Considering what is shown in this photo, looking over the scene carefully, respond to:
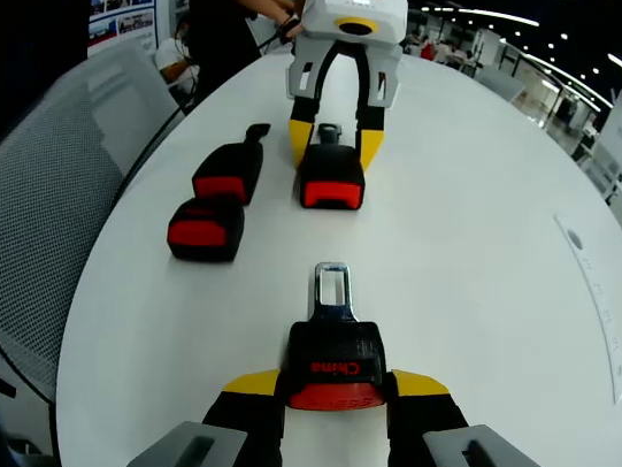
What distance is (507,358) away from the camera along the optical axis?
5.09 inches

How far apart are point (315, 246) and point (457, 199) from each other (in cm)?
17.8

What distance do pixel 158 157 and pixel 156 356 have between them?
267 mm

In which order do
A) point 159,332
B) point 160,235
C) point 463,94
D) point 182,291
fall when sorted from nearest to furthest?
point 159,332
point 182,291
point 160,235
point 463,94

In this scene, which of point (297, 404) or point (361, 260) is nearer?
point (297, 404)

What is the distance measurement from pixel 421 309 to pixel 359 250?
0.224ft

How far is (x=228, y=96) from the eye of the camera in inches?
16.73

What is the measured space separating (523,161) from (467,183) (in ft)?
0.934

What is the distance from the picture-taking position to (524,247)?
20.4 cm

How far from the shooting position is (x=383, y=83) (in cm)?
20.2

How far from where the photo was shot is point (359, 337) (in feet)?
0.368

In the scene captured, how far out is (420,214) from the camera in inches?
8.76

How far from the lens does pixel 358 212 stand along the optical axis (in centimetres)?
21.9

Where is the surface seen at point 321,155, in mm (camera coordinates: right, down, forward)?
(9, -72, 219)

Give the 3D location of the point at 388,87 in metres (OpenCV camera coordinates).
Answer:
(0.068, -0.136, 0.188)

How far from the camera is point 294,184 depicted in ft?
0.788

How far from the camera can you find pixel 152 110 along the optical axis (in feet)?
0.984

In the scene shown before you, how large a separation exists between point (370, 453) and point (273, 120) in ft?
1.301

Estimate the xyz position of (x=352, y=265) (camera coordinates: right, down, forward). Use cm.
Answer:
(3.2, 2.4, 18.3)

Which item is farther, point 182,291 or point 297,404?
point 182,291

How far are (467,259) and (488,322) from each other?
0.207 feet

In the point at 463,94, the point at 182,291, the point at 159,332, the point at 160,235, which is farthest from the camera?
the point at 463,94

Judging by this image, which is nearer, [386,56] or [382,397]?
[382,397]
